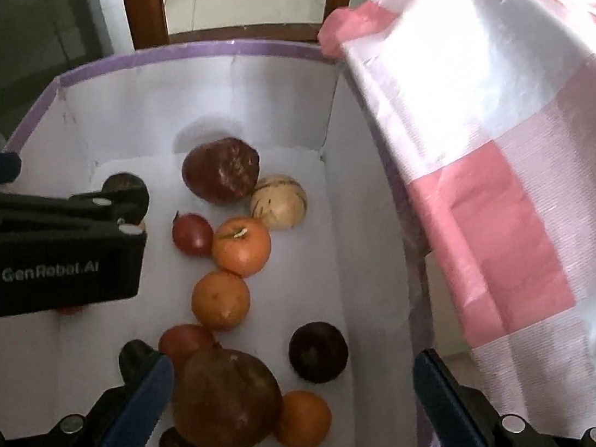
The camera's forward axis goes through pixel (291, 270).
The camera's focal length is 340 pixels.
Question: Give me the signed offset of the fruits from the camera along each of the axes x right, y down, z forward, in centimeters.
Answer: (-5.1, 2.3, 22.5)

